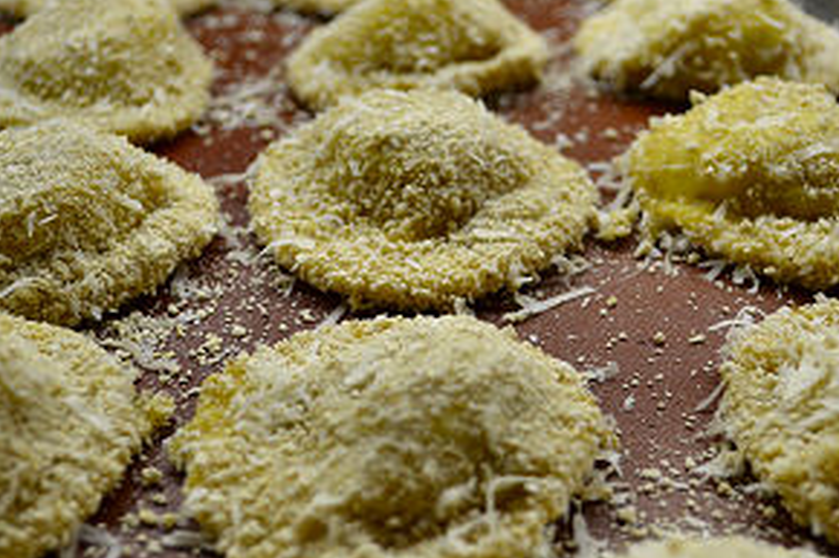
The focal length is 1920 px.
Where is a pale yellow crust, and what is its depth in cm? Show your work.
Position in the image: (389, 461)
Edges: (186, 484), (614, 438)
Size in the image = sqrt((614 - 186)^2 + (484 - 438)^2) = 430 px
Real size ≈ 7.3 cm
Distance = focal length * real size / size in the image = 1920 * 7.3 / 430 = 32.6 cm
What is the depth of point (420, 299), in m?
0.37
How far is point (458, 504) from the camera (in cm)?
32.1
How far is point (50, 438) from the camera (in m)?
0.33
